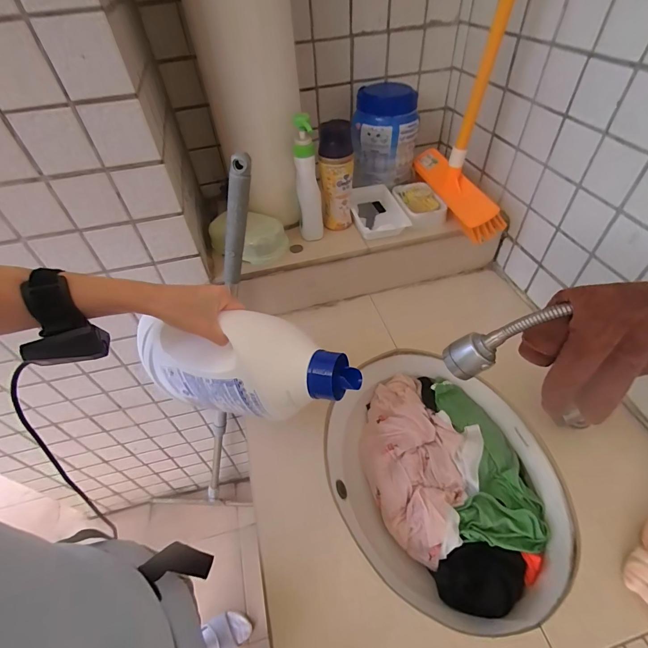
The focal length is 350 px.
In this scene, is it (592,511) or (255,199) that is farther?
(255,199)

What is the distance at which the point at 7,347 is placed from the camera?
2.134 feet

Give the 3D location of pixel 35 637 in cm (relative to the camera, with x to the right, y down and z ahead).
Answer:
(-15.5, 16.9, 18.7)

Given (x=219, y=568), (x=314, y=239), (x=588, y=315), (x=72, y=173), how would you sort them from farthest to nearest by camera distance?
(x=219, y=568), (x=314, y=239), (x=72, y=173), (x=588, y=315)

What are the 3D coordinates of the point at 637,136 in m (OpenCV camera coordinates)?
(0.414, -0.248, 0.461)

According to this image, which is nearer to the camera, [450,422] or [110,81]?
[110,81]

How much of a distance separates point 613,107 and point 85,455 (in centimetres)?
135.9

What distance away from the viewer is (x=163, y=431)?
972 mm

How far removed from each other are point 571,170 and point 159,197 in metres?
0.645

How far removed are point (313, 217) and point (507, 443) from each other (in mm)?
526

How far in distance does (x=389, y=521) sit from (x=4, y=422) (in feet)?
2.904

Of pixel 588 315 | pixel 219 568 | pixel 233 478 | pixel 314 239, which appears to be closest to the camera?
pixel 588 315

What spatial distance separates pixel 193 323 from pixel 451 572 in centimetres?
46.5

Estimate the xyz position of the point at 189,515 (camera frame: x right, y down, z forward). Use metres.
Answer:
(-0.489, 0.699, 1.270)

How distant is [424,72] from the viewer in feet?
2.526

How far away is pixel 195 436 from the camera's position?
102.7 centimetres

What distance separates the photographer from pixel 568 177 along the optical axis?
57.1cm

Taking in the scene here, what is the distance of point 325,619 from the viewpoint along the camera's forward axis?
424mm

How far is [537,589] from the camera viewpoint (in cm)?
44.5

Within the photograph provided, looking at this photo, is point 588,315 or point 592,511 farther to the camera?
point 592,511

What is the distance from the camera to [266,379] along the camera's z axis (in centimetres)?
41.2

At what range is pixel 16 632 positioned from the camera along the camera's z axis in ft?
0.589

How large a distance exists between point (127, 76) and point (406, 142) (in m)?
0.524
